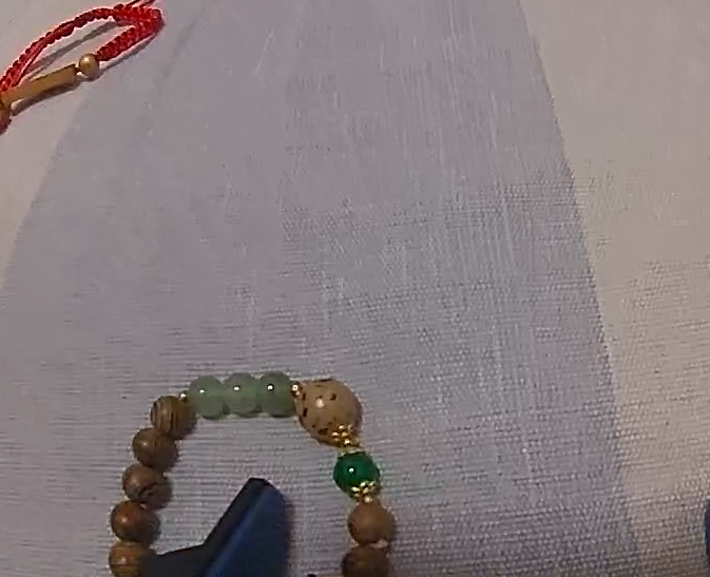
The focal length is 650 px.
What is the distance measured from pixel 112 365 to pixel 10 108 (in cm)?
12.8

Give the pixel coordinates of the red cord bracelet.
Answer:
(81,54)

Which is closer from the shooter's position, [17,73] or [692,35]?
[692,35]

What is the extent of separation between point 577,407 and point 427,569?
0.042 metres

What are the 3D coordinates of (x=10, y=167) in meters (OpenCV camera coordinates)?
(-0.116, -0.040, 0.191)

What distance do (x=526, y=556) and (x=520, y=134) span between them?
0.103 m

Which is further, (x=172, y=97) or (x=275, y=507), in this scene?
(x=172, y=97)

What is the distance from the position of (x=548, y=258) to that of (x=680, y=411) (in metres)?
0.044

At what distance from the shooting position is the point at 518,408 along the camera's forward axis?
119mm

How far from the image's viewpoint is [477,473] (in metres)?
0.114

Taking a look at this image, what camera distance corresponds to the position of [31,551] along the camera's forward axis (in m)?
0.121

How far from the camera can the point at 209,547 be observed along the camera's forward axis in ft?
0.300

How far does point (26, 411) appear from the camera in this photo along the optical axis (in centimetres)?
13.9

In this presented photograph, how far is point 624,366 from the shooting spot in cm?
11.9

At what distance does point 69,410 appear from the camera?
0.138 metres

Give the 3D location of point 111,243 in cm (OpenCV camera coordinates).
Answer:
(-6.5, -1.2, 16.2)

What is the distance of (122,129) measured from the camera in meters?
0.189

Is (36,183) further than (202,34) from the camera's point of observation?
No
